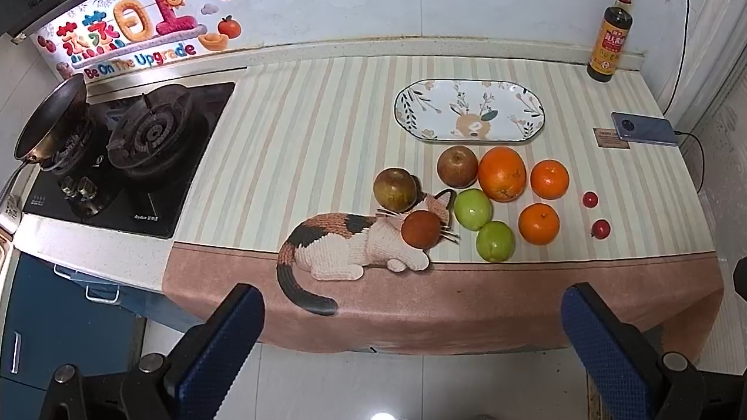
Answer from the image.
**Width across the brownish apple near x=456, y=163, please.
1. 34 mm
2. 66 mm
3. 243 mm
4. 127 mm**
2

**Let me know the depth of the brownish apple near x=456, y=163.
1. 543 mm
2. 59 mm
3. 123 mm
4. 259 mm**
1

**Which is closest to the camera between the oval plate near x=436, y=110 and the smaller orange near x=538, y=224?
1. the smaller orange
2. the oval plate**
1

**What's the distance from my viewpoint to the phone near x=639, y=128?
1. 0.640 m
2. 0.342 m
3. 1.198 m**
1

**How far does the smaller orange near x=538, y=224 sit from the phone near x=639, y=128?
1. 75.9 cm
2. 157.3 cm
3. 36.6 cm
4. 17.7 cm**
3

